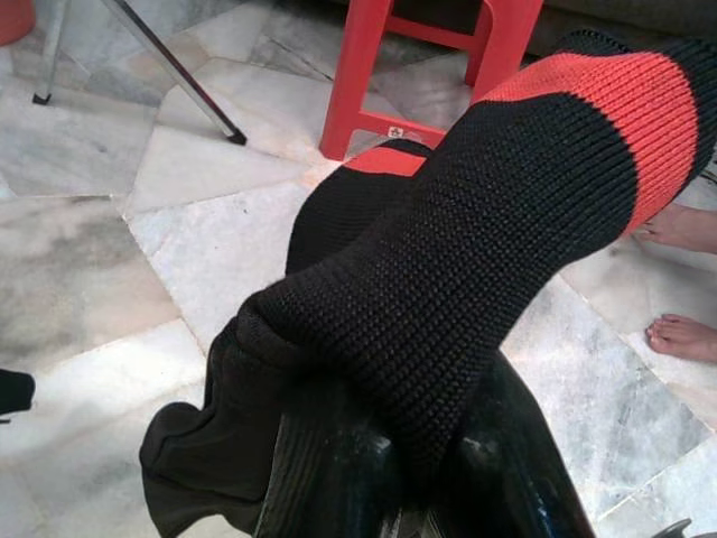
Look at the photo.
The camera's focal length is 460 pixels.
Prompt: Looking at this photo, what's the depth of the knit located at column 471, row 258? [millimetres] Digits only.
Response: 59

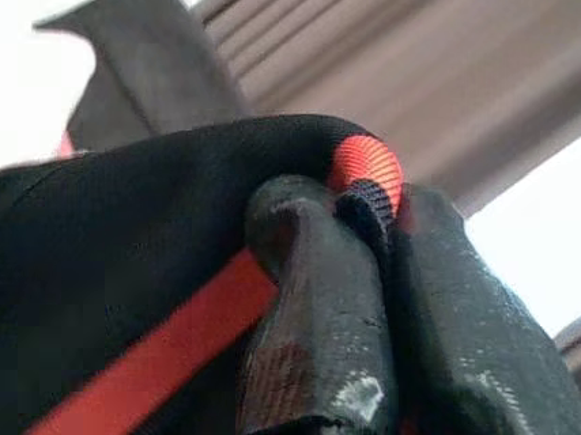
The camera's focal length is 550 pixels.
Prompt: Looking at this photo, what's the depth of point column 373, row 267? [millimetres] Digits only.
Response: 71

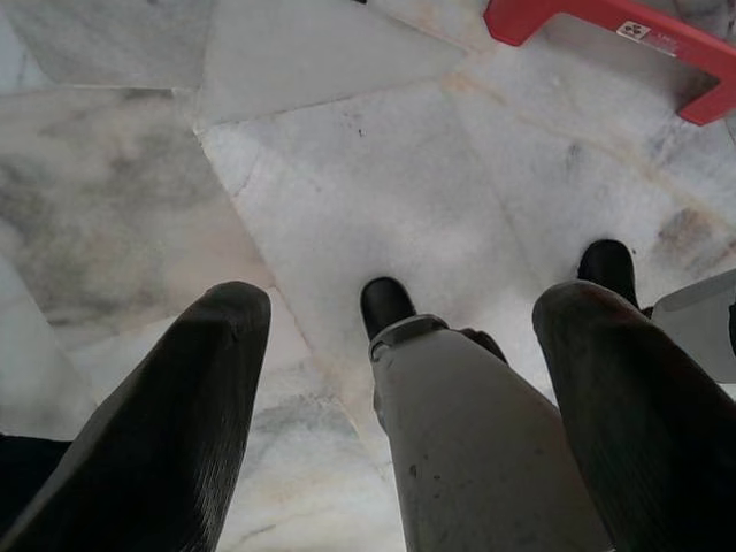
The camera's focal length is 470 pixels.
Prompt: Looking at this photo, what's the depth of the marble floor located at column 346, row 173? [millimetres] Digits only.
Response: 616

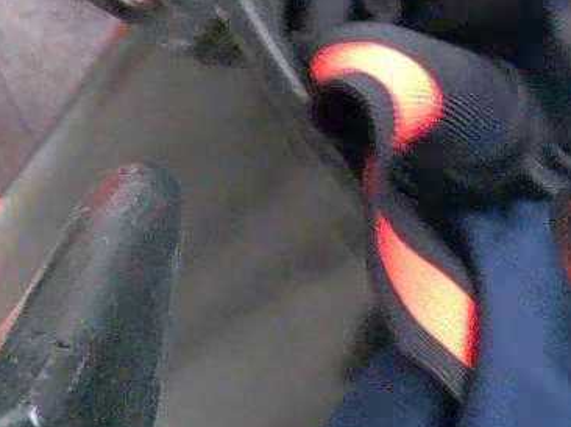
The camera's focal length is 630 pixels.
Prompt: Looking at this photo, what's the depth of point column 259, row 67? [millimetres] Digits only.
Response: 165

